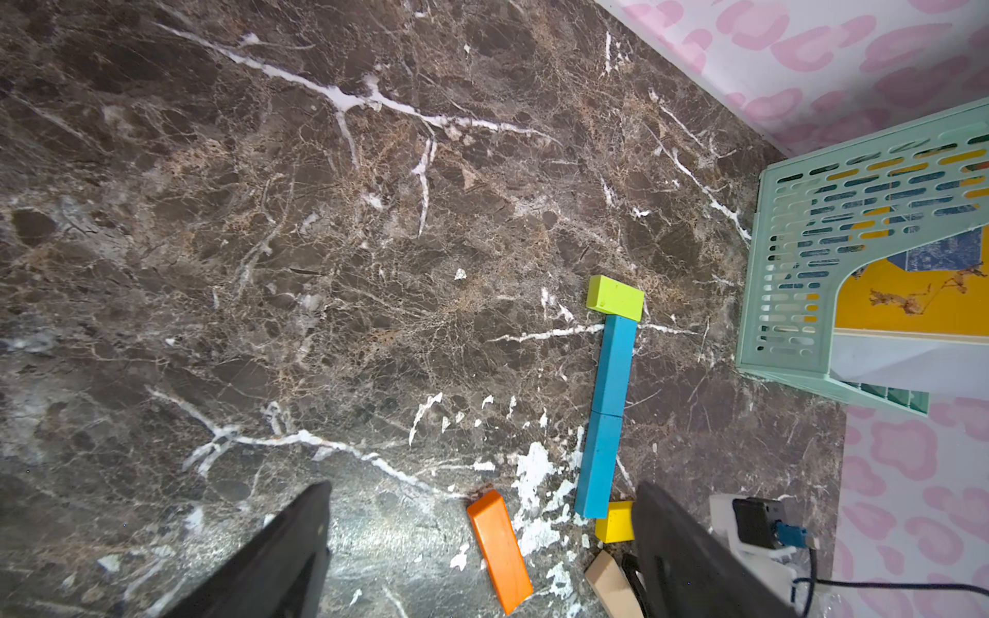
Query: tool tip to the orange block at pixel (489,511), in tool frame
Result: right 5 millimetres, then down 177 millimetres, then forward 120 millimetres
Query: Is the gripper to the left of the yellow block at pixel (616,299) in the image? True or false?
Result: true
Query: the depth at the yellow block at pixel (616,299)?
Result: 336 millimetres
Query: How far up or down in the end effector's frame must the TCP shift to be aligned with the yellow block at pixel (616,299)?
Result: down 56 millimetres
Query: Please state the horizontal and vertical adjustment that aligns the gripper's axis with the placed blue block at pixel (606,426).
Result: right 117 millimetres, then down 154 millimetres
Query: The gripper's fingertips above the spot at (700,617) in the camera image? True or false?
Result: true
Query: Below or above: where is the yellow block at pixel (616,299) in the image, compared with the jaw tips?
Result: above
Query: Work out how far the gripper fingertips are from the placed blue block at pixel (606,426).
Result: 268 millimetres
